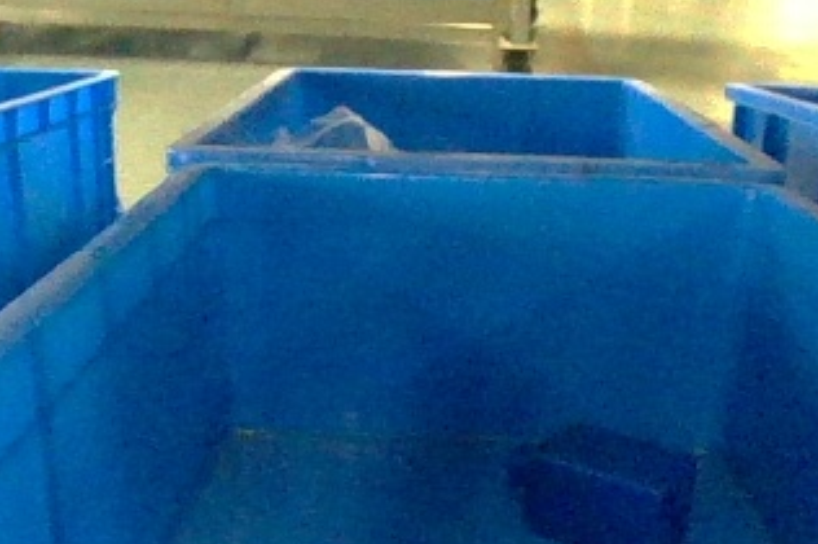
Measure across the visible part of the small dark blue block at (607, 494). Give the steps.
Actual size ~ 9.0 cm
Endpoints: (511, 465), (690, 520)
Size in the image = sqrt((690 - 511)**2 + (520 - 465)**2) = 187 px
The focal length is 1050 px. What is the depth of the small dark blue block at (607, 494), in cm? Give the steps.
Depth = focal length * actual size / size in the image = 1050 * 9.0 / 187 = 50.5 cm
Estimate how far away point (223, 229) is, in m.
0.565
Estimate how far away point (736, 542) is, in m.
0.506
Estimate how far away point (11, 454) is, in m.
0.301
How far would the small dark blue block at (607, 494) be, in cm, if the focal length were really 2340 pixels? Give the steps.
Depth = focal length * actual size / size in the image = 2340 * 9.0 / 187 = 112.6 cm
